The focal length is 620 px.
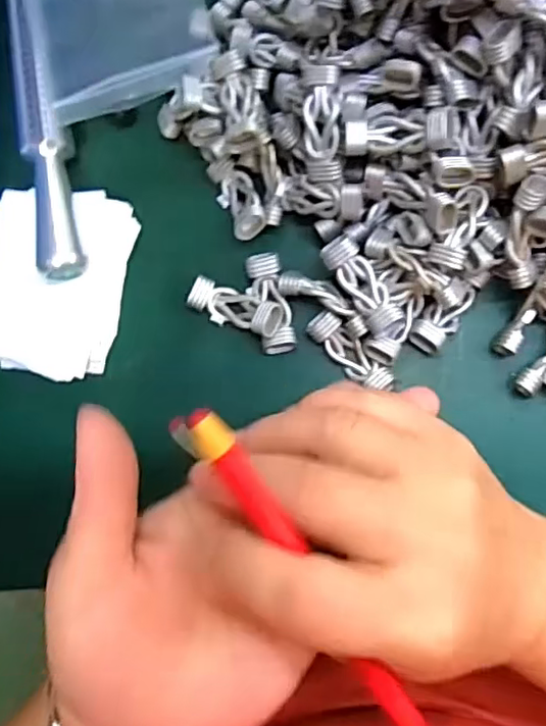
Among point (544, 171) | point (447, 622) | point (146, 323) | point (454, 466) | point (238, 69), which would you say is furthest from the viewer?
point (146, 323)

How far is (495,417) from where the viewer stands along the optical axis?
0.27 m

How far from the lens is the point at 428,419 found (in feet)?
0.69

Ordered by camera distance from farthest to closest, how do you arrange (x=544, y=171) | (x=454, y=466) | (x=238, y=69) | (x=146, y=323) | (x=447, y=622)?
(x=146, y=323)
(x=238, y=69)
(x=544, y=171)
(x=454, y=466)
(x=447, y=622)

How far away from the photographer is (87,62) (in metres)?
0.30

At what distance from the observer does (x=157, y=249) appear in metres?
0.30

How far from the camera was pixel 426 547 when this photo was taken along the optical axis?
0.18m

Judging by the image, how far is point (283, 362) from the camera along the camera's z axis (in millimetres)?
285

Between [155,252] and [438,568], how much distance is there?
193 millimetres

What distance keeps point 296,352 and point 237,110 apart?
10.9 centimetres

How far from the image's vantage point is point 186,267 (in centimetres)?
29.2

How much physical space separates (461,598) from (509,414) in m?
0.12

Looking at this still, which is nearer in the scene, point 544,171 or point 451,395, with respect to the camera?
point 544,171

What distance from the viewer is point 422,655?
16.9 cm

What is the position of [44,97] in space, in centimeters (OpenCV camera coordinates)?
(-10.5, -12.3, 28.5)

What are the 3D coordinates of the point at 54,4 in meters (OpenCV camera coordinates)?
(-0.106, -0.175, 0.299)

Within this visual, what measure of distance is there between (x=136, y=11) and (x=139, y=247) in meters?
0.12

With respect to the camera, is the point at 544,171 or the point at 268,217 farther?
the point at 268,217

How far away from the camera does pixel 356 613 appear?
0.548ft

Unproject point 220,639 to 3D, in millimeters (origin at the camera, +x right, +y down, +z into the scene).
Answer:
(-17, 92, 213)

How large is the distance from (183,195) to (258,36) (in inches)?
3.13

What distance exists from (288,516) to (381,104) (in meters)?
0.17

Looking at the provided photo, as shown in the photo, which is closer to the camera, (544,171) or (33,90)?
(544,171)
